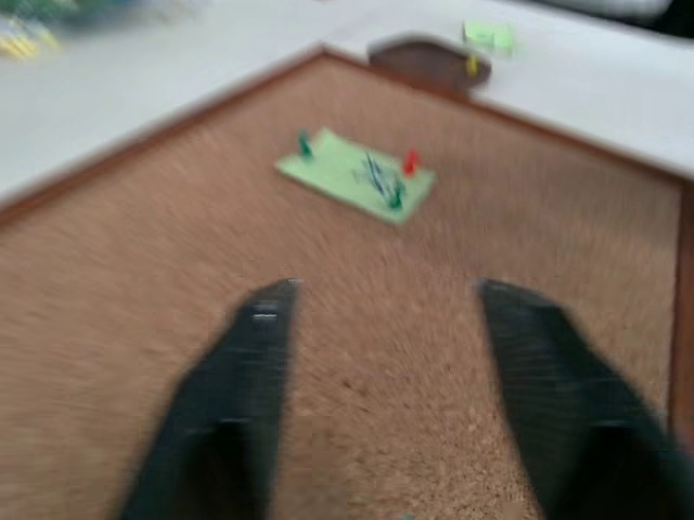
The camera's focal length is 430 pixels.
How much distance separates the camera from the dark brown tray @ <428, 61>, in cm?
36.8cm.
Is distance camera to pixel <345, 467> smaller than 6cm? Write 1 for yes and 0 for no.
0
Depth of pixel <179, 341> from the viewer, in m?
Its depth is about 0.153m.
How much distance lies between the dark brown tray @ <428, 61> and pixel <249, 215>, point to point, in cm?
Somewhere around 25.2cm.
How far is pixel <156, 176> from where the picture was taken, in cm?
Pixel <156, 176> sits about 21.5cm away.
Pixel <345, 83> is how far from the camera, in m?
About 0.316m.
